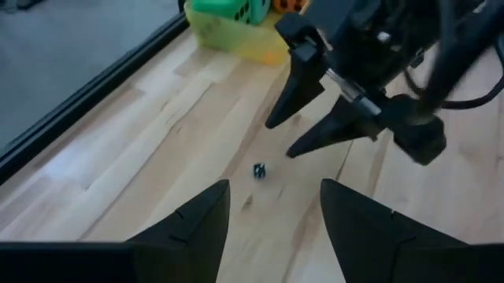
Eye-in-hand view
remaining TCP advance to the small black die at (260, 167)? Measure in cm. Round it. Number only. 19
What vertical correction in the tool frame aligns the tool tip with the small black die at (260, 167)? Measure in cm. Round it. 8 down
